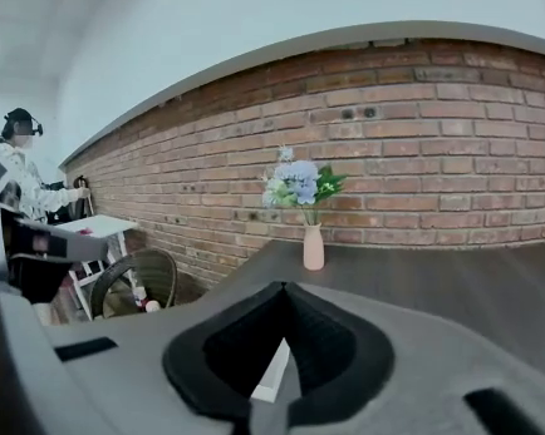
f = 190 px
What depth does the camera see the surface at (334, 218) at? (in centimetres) Looks like 64.1cm.
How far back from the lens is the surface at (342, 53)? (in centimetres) Maybe 46.2cm.
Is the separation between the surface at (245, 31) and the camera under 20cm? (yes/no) no
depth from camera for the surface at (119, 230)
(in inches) The surface at (119, 230) sits about 40.1in away.
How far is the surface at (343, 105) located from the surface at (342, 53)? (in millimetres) It comes to 189mm.
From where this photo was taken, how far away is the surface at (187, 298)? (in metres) Its depth is about 1.189m.
